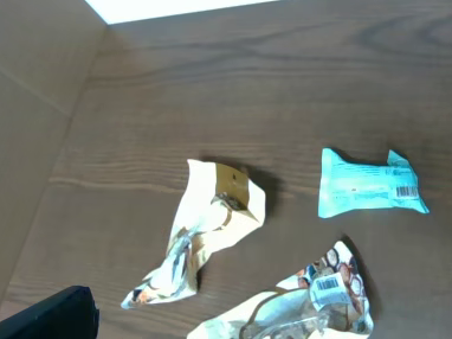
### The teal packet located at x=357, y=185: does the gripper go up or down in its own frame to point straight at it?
For pointing at the teal packet located at x=357, y=185, the required vertical shift in gripper coordinates is down.

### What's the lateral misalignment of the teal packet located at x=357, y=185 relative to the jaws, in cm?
Measured left/right from the fingertips, the teal packet located at x=357, y=185 sits 9.2 cm right.

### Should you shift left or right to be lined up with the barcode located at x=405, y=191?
To center on the barcode located at x=405, y=191, the arm must translate right.

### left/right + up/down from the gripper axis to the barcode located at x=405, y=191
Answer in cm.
Aligning the claw with the barcode located at x=405, y=191 in the gripper frame takes 14.2 cm right and 13.4 cm down.

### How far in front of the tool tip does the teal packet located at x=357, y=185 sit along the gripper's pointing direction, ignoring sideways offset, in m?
Moving straight along its axis, the tool tip reaches the level of the teal packet located at x=357, y=185 after 0.321 m.

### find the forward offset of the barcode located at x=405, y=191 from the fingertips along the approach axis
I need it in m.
The approach-axis offset between the TCP and the barcode located at x=405, y=191 is 0.304 m.

